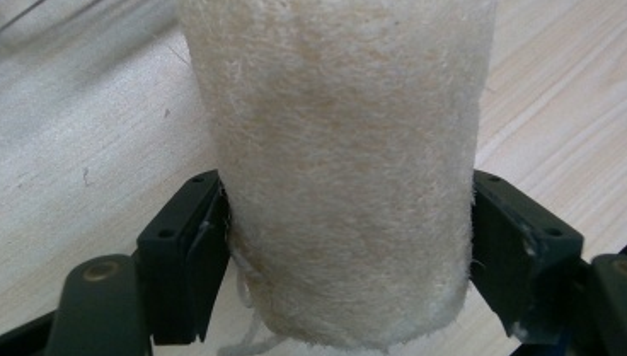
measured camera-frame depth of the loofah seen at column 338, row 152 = 5.3 cm.
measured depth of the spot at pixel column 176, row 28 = 10.7 cm.
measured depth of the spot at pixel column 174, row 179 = 11.3 cm.
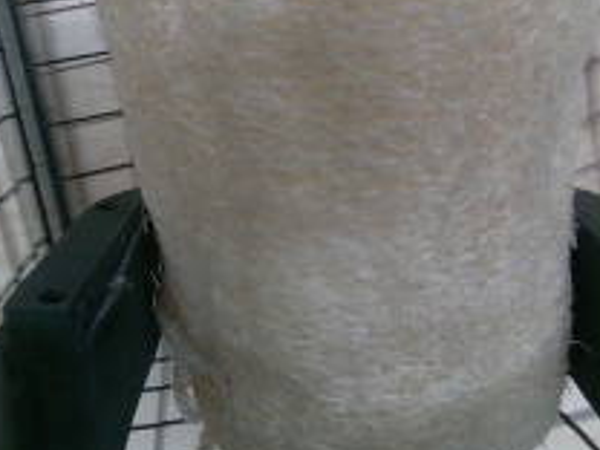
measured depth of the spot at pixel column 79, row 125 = 14.1 cm.
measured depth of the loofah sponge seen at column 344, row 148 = 5.2 cm.
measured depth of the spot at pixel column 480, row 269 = 5.8 cm.
